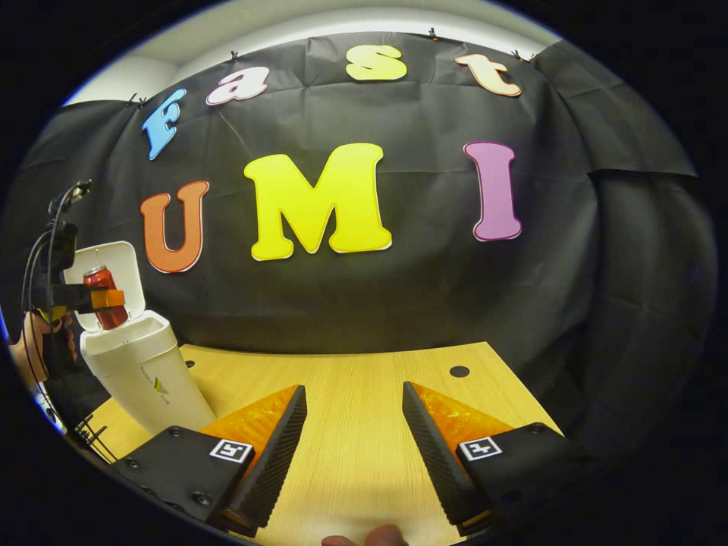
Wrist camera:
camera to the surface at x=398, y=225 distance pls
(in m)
0.564 metres, roughly.
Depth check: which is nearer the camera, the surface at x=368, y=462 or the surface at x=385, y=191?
The surface at x=368, y=462.
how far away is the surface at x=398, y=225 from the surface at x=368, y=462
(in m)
They're about 0.575 metres apart.
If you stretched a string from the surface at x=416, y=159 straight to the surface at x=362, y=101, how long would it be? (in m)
The distance is about 0.261 metres.
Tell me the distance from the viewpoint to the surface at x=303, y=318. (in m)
Maybe 0.633 metres.
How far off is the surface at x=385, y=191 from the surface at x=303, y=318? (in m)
I get 0.429 metres.
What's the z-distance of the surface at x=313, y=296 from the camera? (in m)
It's roughly 0.611 metres from the lens.
